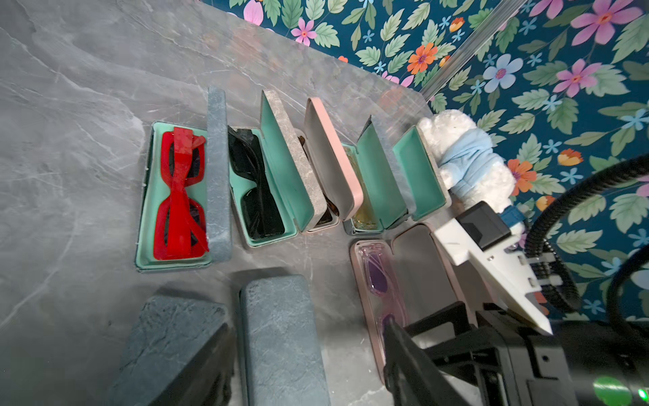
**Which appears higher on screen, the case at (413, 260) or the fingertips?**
the case at (413, 260)

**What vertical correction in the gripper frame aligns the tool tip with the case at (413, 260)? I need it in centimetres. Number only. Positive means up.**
-11.8

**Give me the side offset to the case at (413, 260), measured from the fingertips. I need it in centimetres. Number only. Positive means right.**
13.2

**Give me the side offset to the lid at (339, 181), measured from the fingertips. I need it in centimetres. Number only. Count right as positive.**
2.8

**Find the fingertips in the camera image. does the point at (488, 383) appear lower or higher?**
lower

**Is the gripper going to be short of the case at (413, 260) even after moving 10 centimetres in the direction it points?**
yep

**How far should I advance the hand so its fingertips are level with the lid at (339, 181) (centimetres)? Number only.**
20.8

